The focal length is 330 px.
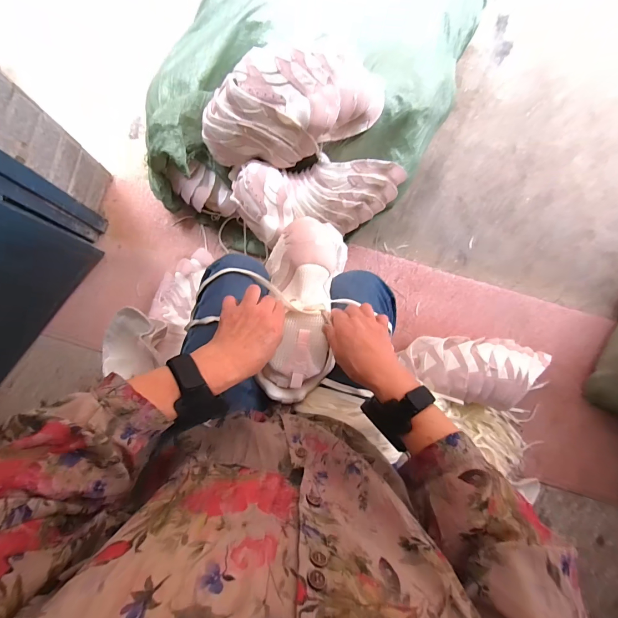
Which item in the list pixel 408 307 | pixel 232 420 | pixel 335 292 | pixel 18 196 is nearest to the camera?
pixel 232 420

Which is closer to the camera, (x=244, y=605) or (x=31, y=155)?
(x=244, y=605)

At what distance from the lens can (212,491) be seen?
0.261 m

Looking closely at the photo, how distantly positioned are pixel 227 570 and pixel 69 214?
0.893 meters

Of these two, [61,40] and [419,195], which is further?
[61,40]

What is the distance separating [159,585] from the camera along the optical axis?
6.93 inches

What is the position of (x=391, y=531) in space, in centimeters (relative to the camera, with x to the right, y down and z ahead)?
(6.8, 18.2, 26.6)

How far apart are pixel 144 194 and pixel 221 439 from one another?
825mm

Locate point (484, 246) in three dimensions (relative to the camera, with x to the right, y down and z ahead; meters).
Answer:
(0.539, -0.193, 1.015)

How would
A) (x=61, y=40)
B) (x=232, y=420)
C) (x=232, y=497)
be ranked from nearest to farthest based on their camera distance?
(x=232, y=497)
(x=232, y=420)
(x=61, y=40)

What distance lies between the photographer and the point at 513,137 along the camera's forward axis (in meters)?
1.091

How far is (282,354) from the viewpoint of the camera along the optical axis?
1.465 feet

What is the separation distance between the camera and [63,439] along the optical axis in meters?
0.242

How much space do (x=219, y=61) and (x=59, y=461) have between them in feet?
2.829

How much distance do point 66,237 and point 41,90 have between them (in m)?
0.672

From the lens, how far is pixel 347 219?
2.681 ft

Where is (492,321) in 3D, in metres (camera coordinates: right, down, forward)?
(0.545, 0.037, 0.978)

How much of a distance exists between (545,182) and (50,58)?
1.809m

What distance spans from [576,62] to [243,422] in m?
1.624

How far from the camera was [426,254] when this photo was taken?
983mm

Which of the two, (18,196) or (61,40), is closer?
(18,196)

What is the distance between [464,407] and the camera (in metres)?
0.863

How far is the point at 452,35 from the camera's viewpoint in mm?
805
